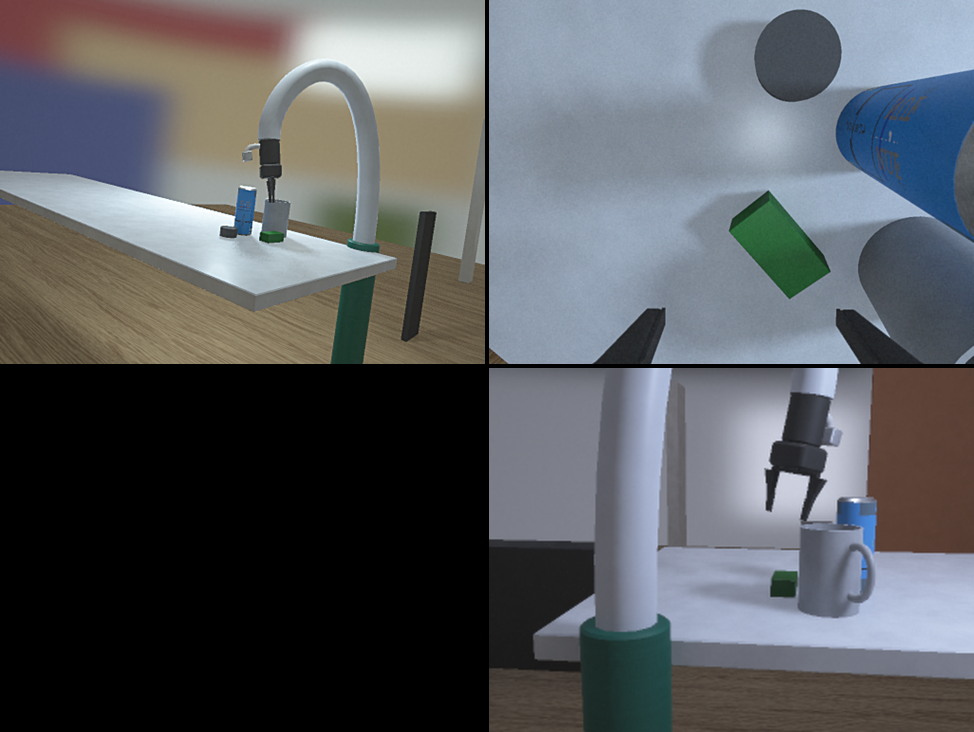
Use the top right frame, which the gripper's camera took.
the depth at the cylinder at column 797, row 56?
about 16.8 cm
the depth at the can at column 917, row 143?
about 9.2 cm
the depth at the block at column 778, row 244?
about 19.5 cm
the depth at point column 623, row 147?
about 21.6 cm
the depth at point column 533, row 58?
about 20.7 cm
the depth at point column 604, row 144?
about 21.6 cm
